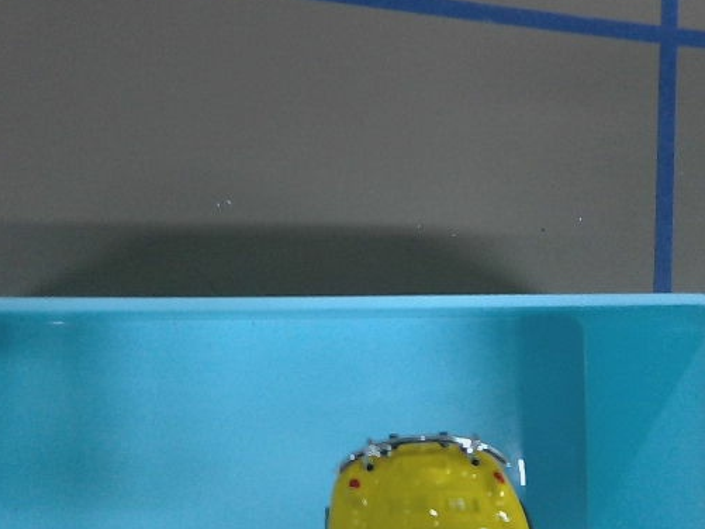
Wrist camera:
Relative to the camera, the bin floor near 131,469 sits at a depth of 30 cm.
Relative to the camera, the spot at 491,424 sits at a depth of 32 cm.
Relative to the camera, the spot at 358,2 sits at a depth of 33 cm.
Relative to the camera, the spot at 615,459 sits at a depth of 31 cm.
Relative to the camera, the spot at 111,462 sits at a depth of 30 cm.
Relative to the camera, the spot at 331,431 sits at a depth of 31 cm.
